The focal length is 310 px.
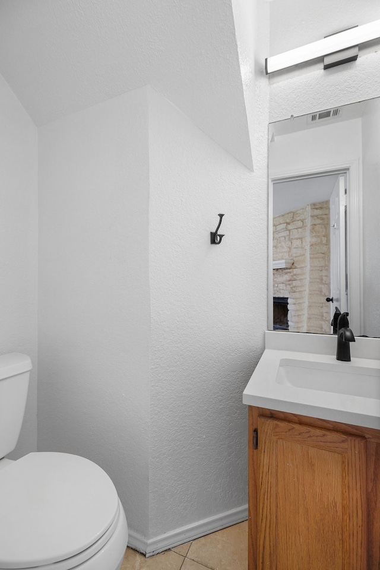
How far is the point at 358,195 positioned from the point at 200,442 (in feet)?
4.29

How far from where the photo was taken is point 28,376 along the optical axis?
1295 mm

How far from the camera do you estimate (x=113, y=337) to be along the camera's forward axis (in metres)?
1.36

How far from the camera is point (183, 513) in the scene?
134 centimetres

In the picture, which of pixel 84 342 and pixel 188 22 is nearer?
pixel 188 22

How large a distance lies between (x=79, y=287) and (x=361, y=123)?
1493 mm

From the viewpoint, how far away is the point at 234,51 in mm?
1090

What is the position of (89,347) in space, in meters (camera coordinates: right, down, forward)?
(-0.47, 0.29, 1.43)

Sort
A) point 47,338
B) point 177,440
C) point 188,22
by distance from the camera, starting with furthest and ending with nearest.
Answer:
point 47,338
point 177,440
point 188,22

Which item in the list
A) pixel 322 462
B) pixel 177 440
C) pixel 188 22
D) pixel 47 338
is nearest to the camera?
pixel 322 462

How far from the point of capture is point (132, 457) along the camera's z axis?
1.31 m

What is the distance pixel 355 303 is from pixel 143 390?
1002mm

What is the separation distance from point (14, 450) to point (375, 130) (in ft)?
7.40

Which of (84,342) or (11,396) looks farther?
(84,342)

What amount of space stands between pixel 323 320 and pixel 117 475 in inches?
45.7

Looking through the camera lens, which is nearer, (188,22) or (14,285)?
(188,22)

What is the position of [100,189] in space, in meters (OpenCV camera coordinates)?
(-0.41, -0.43, 1.39)

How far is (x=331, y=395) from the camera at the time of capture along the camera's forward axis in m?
0.93

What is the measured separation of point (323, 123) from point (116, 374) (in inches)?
58.6

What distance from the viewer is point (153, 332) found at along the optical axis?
4.16 ft

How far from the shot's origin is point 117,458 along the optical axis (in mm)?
1349

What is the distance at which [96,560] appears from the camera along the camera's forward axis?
2.56 feet

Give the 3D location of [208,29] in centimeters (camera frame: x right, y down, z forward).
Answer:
(6, -88, 106)
